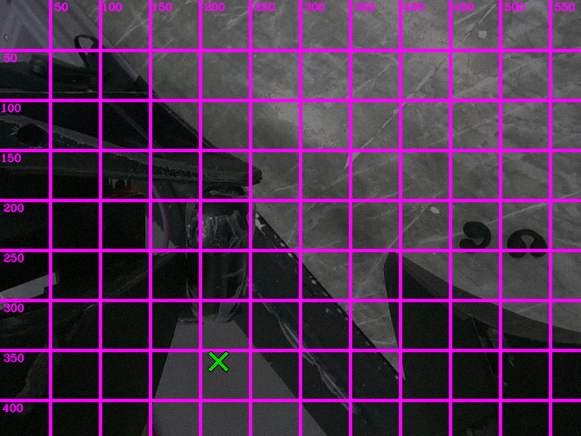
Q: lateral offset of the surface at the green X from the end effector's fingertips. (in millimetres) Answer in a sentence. The left/right displacement of the surface at the green X relative to the tool tip is 94 millimeters to the left.
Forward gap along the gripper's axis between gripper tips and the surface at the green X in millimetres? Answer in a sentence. The remaining forward travel before the fingers are even with the surface at the green X is 63 millimeters.
